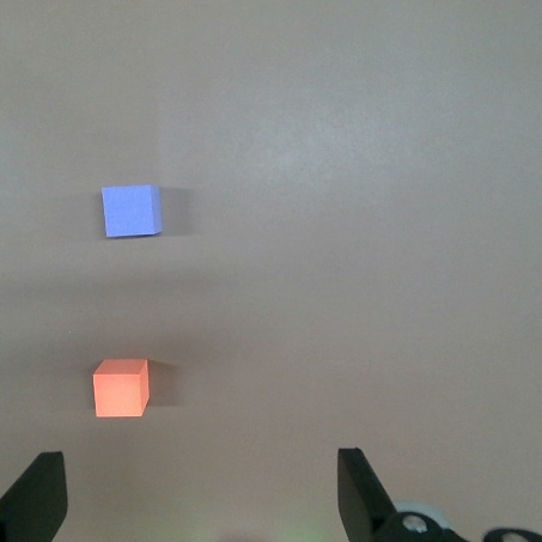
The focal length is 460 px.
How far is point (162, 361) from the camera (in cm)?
66.4
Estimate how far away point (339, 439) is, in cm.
68.2
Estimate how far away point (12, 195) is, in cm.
62.1
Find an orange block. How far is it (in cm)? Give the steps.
Location: (122, 379)
Edges: (121, 359), (121, 415)
Apparent span = 415 - 359 = 56 px
Actual span: about 7.6 cm
Depth = focal length * actual span / apparent span = 460 * 7.6 / 56 = 62.4 cm
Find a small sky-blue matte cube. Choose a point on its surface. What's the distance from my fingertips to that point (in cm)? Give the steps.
Where the fingertips would meet: at (202, 457), depth: about 16.4 cm
Small sky-blue matte cube: at (132, 206), depth: about 56.3 cm
Ahead = object depth - fingertip depth = 56.3 - 16.4 = 39.9 cm
Right of the fingertips: about -11.1 cm
Down from the fingertips: about -16.0 cm
Straight-line distance = sqrt(ahead^2 + right^2 + down^2) = sqrt(39.9^2 + (-11.1)^2 + (-16.0)^2) = 44.4 cm
